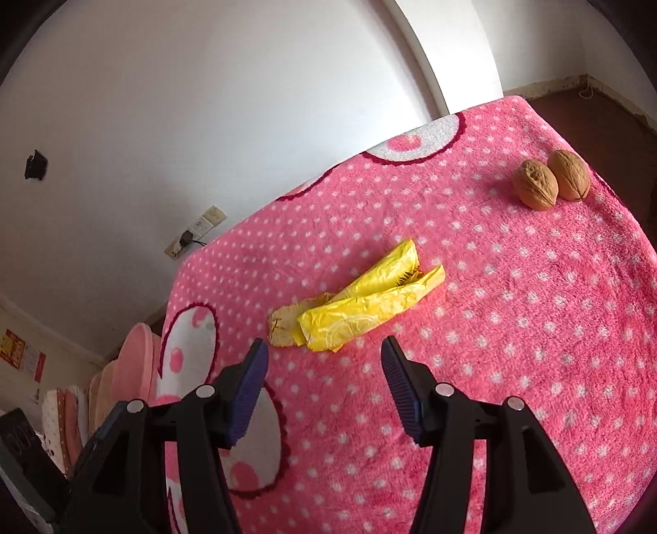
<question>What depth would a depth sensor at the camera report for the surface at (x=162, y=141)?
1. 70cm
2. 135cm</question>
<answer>1.</answer>
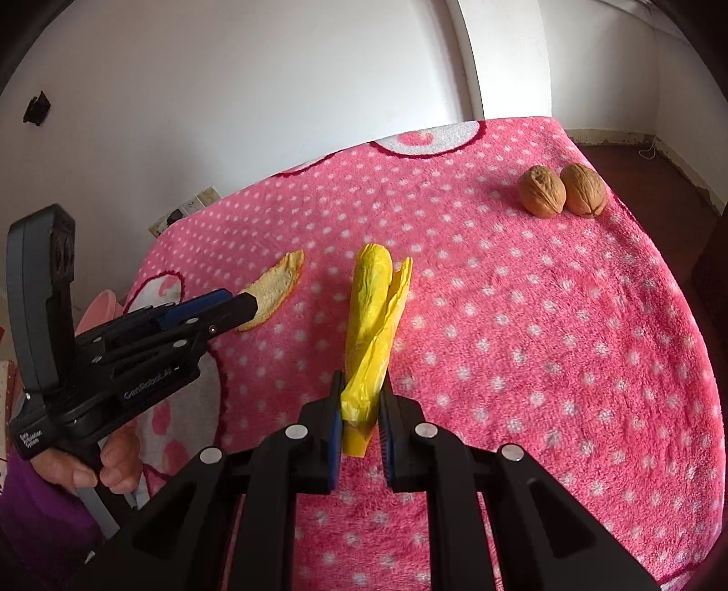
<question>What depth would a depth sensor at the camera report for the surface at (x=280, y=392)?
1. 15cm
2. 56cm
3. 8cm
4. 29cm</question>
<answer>1.</answer>
